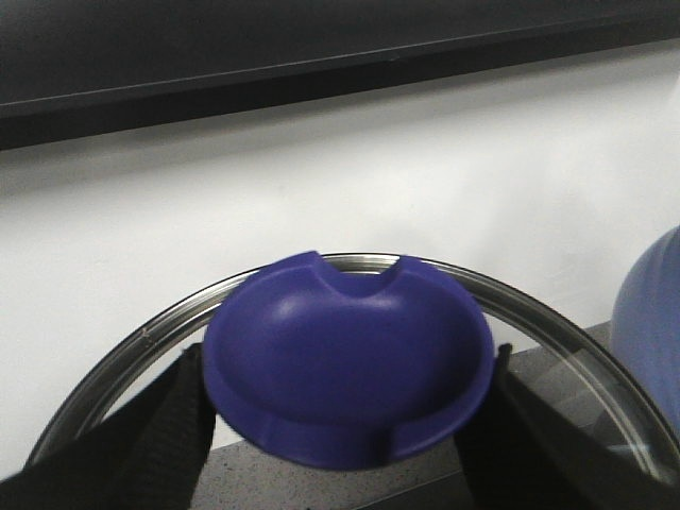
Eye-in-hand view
- depth of the spot at pixel x=562, y=262: 19.9 in
- the spot at pixel x=458, y=337 or the spot at pixel x=604, y=27 farther away: the spot at pixel x=604, y=27
- distance the spot at pixel x=233, y=271 to the spot at pixel x=287, y=298: 11.4 in
- camera range to the spot at pixel x=95, y=357: 15.2 in
